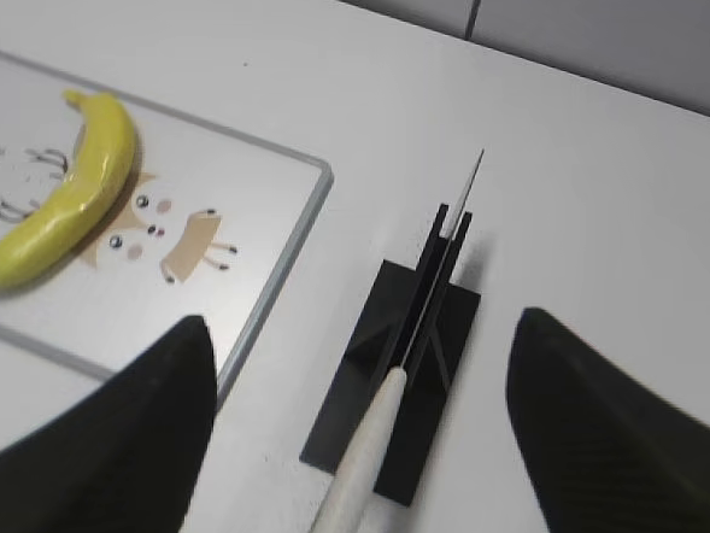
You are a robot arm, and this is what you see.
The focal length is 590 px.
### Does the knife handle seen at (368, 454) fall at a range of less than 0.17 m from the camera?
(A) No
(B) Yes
A

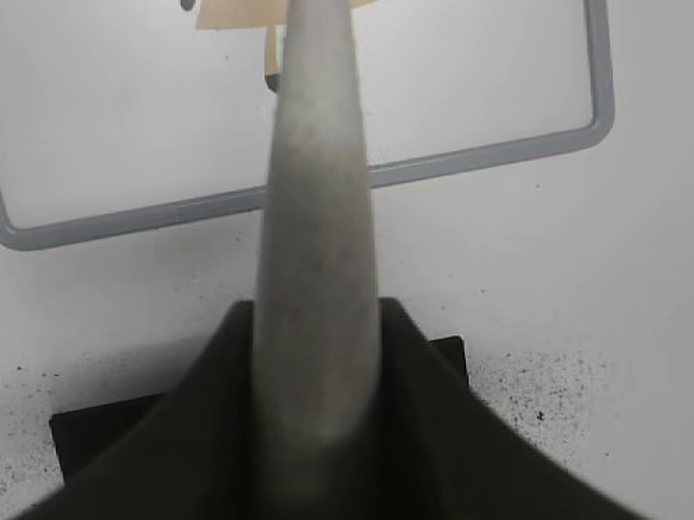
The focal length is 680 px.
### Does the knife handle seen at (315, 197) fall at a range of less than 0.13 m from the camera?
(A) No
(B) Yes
B

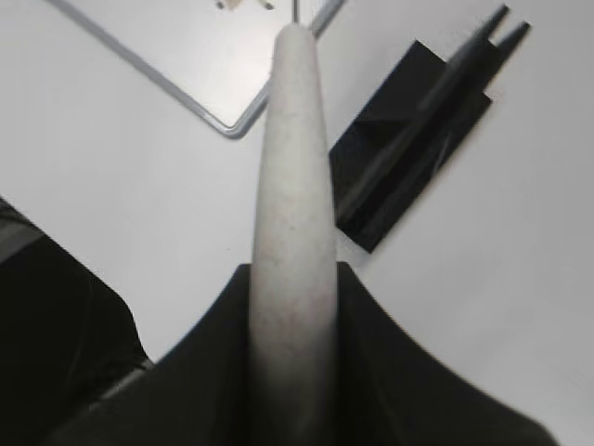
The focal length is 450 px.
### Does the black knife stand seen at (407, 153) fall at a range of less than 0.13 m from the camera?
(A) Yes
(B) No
B

